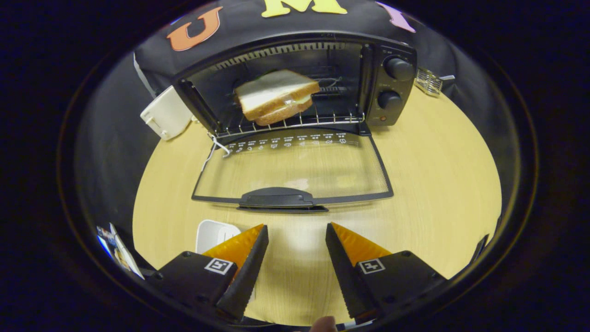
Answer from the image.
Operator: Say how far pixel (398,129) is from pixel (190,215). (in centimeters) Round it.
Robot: 42
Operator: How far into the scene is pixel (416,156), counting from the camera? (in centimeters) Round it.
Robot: 20
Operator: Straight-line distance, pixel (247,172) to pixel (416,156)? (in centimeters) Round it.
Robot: 29
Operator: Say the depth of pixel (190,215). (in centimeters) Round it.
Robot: 18
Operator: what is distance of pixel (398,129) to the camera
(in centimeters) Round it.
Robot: 24
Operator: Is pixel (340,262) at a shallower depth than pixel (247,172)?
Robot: Yes.
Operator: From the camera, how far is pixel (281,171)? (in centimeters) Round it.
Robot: 21
